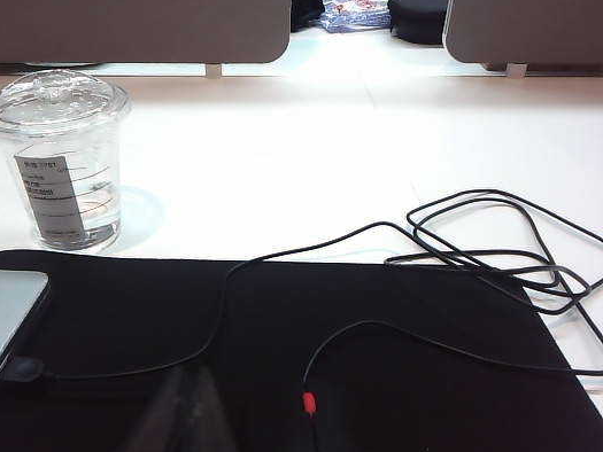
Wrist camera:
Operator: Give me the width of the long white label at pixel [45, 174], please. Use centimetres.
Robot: 3.1 centimetres
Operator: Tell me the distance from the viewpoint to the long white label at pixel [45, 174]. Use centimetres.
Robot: 33.0 centimetres
